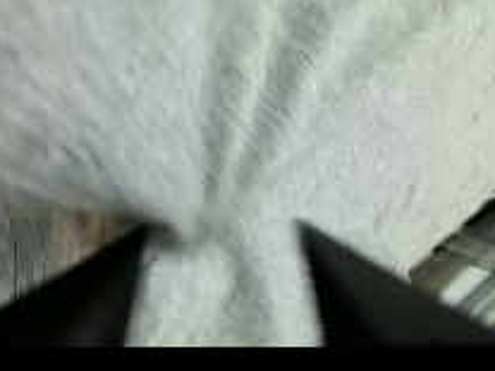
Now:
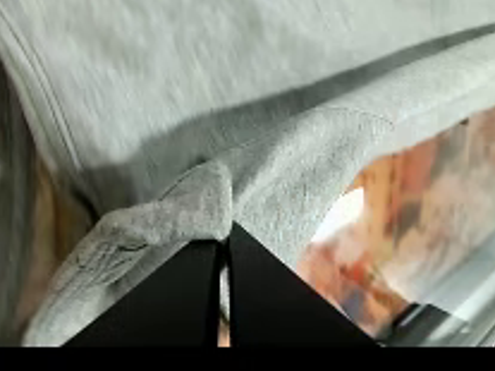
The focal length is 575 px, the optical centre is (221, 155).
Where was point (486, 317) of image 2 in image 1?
out of view
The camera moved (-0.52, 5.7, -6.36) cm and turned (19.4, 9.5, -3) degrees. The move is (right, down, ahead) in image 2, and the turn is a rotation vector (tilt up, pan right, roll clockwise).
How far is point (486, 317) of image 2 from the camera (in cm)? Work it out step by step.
In image 1: out of view, so can't triangulate
Depth by eye ≈ 76.1 cm
